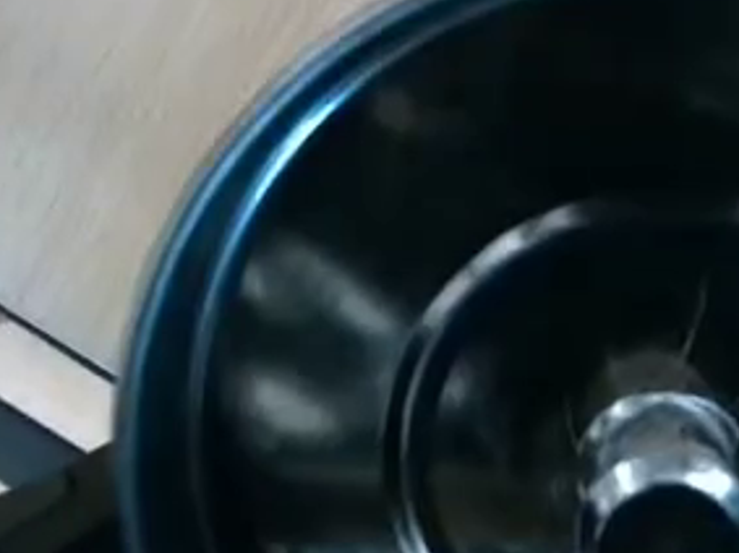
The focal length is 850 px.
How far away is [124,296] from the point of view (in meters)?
0.158

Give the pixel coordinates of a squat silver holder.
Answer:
[680,418]

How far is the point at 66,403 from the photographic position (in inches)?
13.57

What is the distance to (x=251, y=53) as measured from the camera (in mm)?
142

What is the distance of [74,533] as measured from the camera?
7.0 centimetres

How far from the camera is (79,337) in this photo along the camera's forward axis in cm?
16.3

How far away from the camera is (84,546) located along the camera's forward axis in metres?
0.070

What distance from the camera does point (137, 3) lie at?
145 millimetres

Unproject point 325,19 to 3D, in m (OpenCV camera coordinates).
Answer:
(-0.006, -0.041, 0.137)

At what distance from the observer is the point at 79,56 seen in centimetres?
14.9
